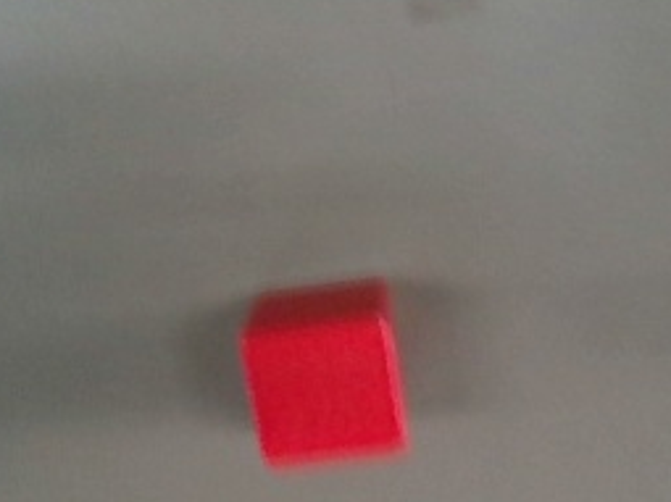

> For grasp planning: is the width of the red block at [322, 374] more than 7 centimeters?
No.
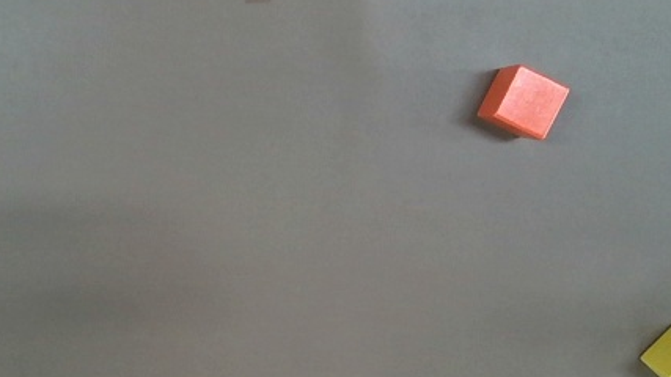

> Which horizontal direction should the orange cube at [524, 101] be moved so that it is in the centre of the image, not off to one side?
left
